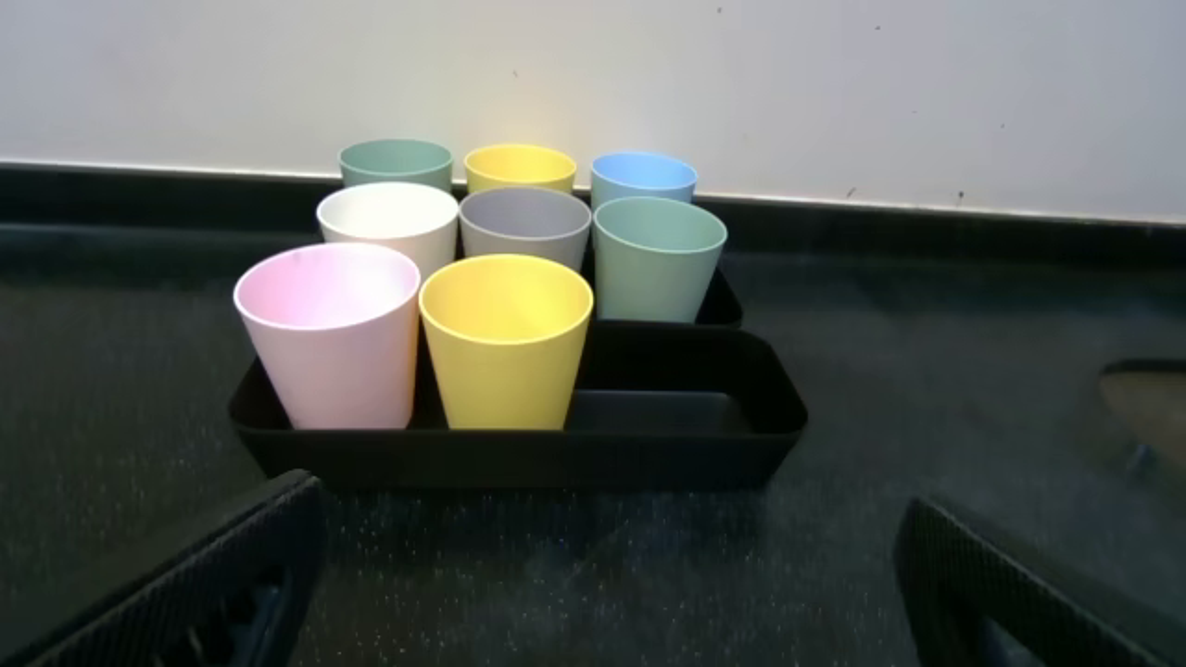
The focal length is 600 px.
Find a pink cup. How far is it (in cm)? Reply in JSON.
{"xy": [327, 295], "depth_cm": 28.5}
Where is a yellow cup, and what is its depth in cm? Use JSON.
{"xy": [504, 302], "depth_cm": 29.5}
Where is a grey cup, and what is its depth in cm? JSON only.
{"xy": [521, 221], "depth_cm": 36.5}
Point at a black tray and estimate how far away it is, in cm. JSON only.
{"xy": [686, 414], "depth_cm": 33.5}
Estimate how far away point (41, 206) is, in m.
0.450
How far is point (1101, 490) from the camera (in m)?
0.319
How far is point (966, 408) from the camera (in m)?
0.366
